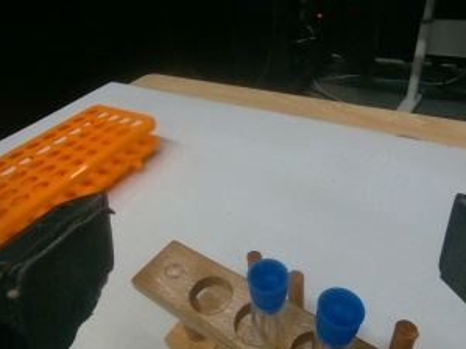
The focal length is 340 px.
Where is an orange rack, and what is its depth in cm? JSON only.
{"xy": [77, 159], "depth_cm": 37.0}
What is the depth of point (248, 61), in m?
1.633
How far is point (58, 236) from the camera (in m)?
0.066
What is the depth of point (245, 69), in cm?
166.1
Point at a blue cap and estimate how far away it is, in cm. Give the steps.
Pixel: (267, 271)
Edges: (267, 259), (267, 313)
Span in the image = 313 - 259 = 54 px
True span ≈ 2.2 cm
Distance from the camera = focal length × true span / span in the image = 340 × 2.2 / 54 = 13.9 cm
